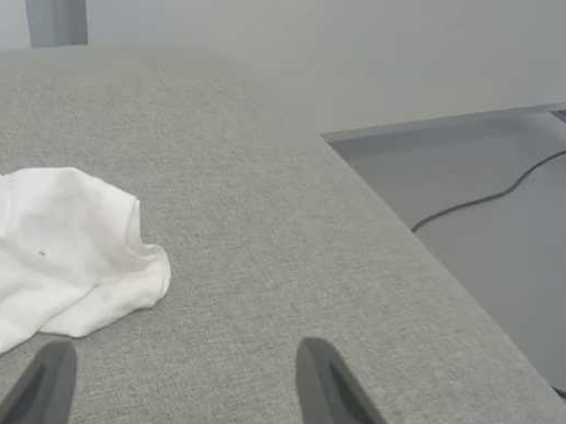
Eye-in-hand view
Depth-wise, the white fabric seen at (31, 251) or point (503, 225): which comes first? That's the white fabric seen at (31, 251).
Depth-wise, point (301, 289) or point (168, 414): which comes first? That's point (168, 414).
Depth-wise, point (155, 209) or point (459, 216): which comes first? That's point (155, 209).
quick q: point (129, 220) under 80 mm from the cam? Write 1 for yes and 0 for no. 0
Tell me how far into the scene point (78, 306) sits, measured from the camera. I'd estimate 182 mm.
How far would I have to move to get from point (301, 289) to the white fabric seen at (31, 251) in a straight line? 109 mm
